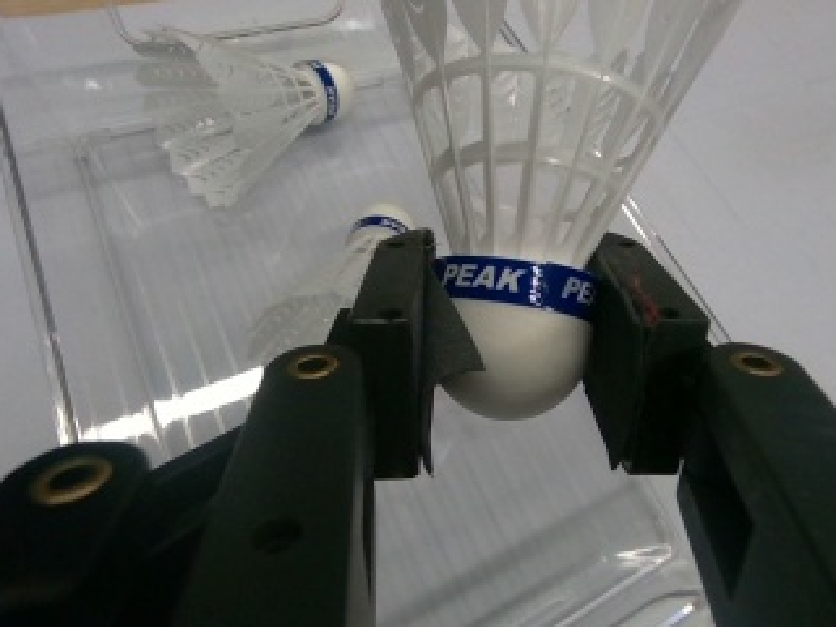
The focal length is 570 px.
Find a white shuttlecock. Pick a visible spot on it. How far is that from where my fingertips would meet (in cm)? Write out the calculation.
Where the fingertips would meet: pixel (501, 289), depth: about 10.8 cm
White shuttlecock: pixel (231, 105), depth: about 19.5 cm
Forward = object depth - fingertip depth = 19.5 - 10.8 = 8.7 cm
Right of the fingertips: about -8.9 cm
Down from the fingertips: about -6.7 cm
Straight-line distance = sqrt(forward^2 + right^2 + down^2) = sqrt(8.7^2 + (-8.9)^2 + (-6.7)^2) = 14.1 cm
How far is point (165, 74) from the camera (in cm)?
19.9
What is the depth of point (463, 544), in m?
0.193
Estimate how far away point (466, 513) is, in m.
0.198
